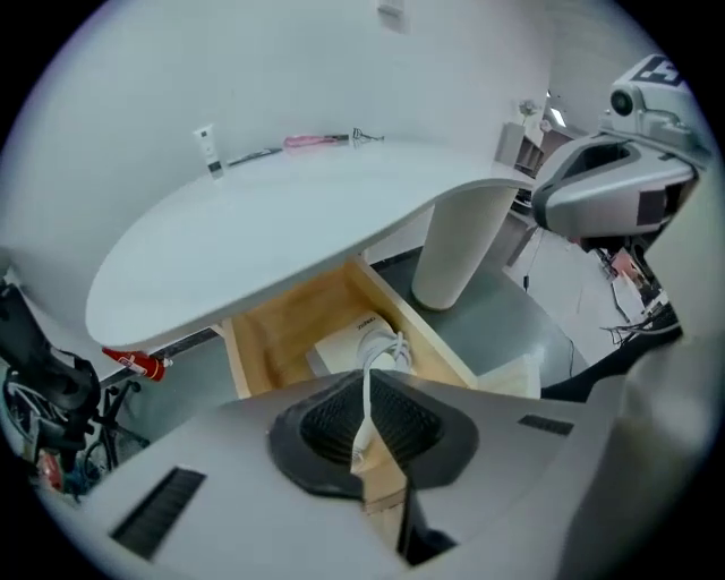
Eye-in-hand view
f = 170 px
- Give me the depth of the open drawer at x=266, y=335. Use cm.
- 27.3 cm.
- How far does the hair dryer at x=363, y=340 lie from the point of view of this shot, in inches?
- 8.3 in.
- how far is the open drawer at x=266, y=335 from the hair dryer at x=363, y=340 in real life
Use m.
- 0.182 m.
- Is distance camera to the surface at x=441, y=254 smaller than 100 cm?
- Yes.
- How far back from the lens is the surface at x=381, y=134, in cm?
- 53.0 cm.
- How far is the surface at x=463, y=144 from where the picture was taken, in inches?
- 27.1 in.
